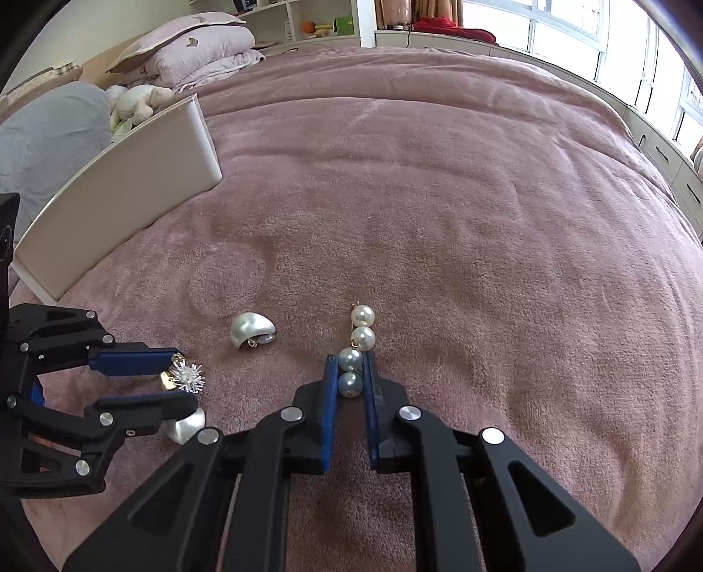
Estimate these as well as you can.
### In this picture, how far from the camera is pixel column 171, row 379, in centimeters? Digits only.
11.5

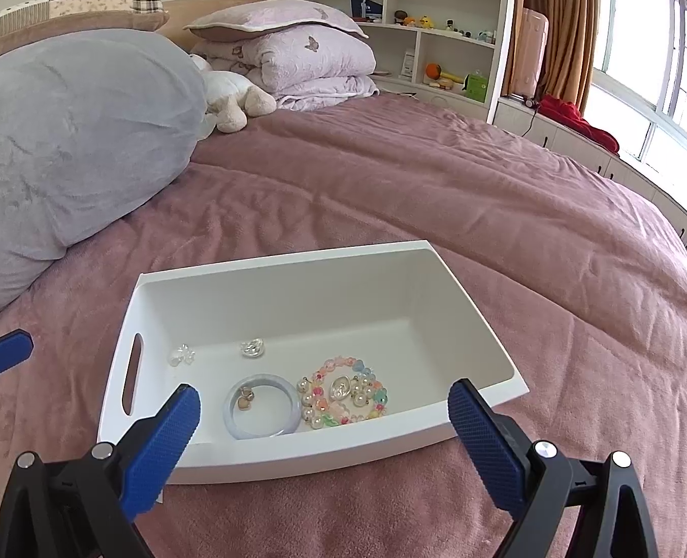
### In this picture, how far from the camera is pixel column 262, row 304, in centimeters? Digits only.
28.9

